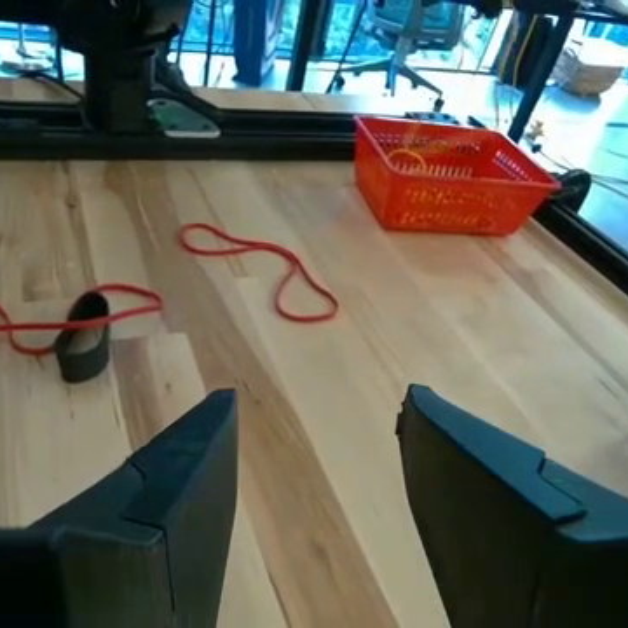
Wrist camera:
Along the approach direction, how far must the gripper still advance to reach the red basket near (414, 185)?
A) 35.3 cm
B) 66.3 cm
A) 35.3 cm
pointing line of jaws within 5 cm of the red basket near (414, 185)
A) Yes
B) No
B) No
